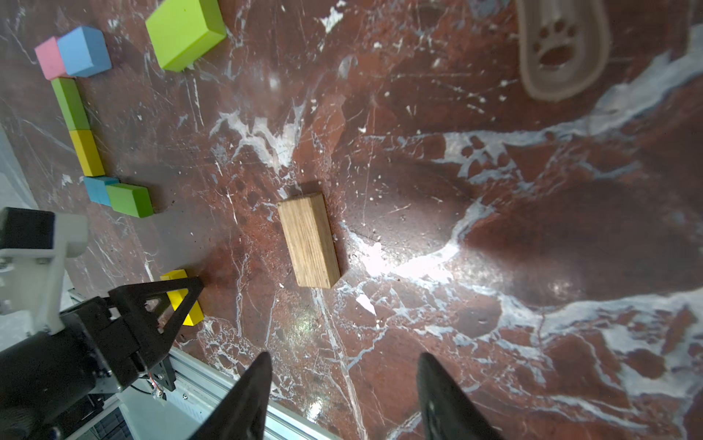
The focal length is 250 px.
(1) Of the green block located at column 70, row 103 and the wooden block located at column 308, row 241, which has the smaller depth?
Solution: I'd say the wooden block.
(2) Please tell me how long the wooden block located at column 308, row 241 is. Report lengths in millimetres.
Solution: I'd put the wooden block located at column 308, row 241 at 60 mm.
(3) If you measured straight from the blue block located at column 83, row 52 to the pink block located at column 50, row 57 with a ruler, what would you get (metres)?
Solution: Close to 0.077 m.
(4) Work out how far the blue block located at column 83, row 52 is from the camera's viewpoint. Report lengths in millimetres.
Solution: I'd say 226 mm.
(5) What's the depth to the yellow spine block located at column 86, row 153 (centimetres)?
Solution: I'd say 29.4 cm.
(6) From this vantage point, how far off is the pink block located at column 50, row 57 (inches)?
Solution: It's about 10.2 in away.
